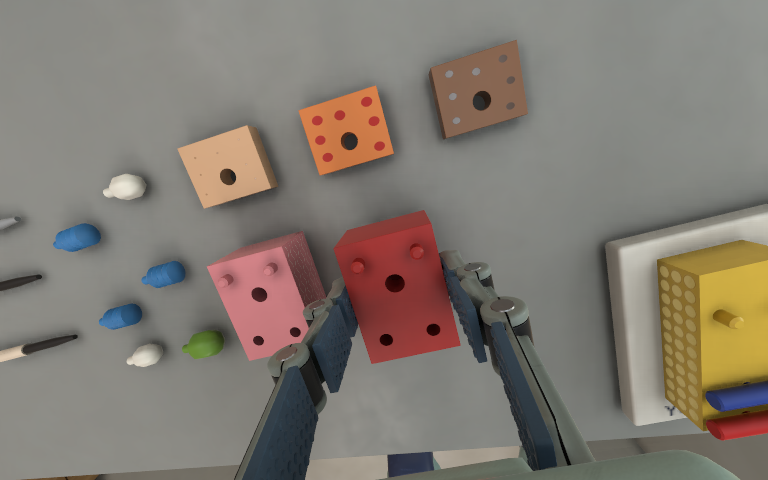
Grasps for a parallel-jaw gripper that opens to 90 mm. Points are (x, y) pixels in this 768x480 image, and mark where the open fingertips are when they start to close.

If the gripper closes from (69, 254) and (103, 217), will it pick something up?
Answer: Yes

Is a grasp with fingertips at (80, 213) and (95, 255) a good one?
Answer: Yes

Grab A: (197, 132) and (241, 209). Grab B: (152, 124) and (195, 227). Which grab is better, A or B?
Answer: A

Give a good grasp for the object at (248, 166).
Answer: [[187, 182], [281, 152]]

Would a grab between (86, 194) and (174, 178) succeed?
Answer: Yes

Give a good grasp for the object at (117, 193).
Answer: [[116, 162], [143, 212]]

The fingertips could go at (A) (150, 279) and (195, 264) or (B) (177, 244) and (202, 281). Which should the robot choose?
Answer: A

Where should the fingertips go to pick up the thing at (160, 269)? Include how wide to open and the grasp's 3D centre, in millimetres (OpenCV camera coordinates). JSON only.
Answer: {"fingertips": [[162, 246], [181, 295]], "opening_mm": 42, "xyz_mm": [-173, 26, 241]}

